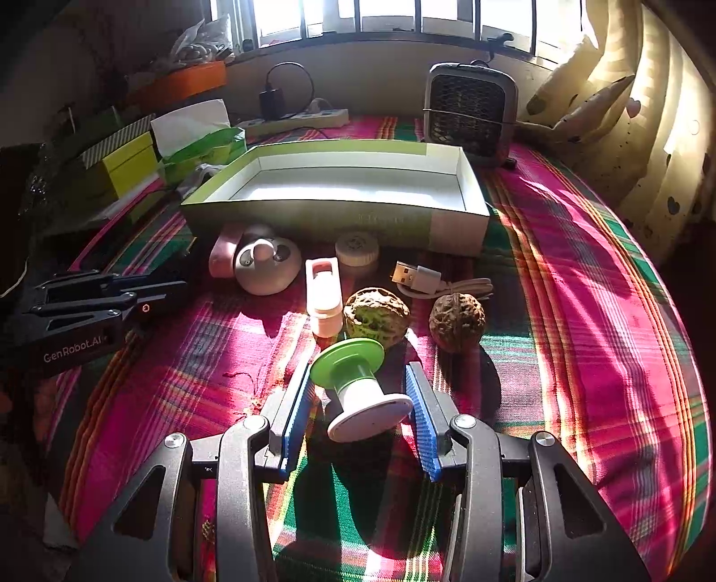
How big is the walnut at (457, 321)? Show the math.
Physical size ≈ 2.9 cm
Edge pixels: (457, 293), (457, 353)
Size in pixels = 353 - 293 = 60 px
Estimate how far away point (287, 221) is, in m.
0.188
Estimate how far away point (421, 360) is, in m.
0.133
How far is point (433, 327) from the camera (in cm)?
13.0
